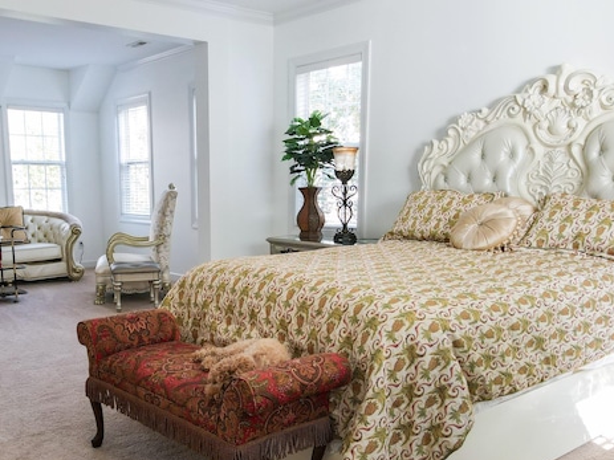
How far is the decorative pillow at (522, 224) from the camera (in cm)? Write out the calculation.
Endpoints: (502, 196), (519, 241)
True span ≈ 28.9 cm
Span in pixels = √((519 − 502)² + (241 − 196)²) = 48 px
Focal length ≈ 620 px
Distance from the camera = focal length × true span ÷ span in pixels = 620 × 28.9 ÷ 48 = 373.3 cm
